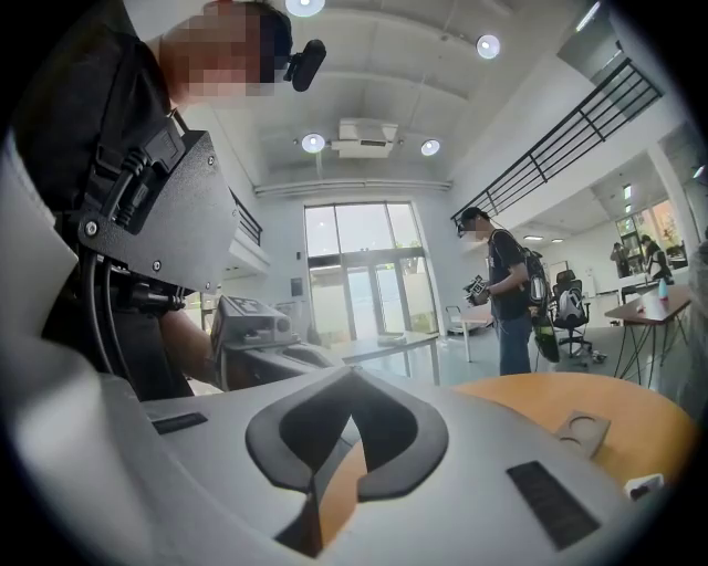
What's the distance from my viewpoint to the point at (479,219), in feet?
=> 5.0 ft
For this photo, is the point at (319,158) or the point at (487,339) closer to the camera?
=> the point at (487,339)
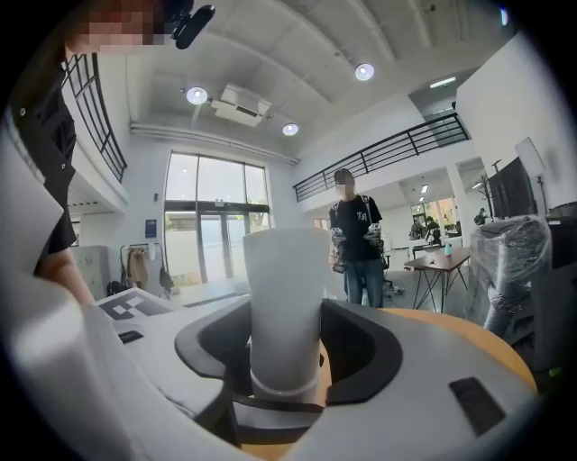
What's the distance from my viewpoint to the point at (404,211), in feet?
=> 24.7 ft
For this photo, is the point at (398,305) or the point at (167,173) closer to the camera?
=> the point at (398,305)
